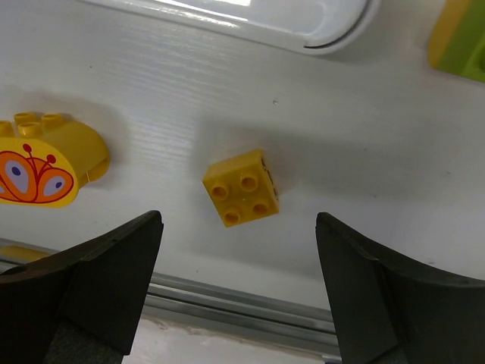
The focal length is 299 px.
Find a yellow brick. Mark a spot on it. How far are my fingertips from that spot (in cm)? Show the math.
Where the fingertips would meet: pixel (237, 218), depth ~ 14.9 cm
Yellow brick: pixel (241, 189), depth ~ 15.1 cm
Forward = object depth - fingertip depth = 15.1 - 14.9 = 0.2 cm
Right of the fingertips ~ 0.2 cm
Down from the fingertips ~ -1.4 cm
Straight-line distance = sqrt(forward**2 + right**2 + down**2) = sqrt(0.2**2 + 0.2**2 + (-1.4)**2) = 1.4 cm
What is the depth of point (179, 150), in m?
0.165
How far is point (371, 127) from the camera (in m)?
0.149
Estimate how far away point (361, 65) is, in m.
0.136
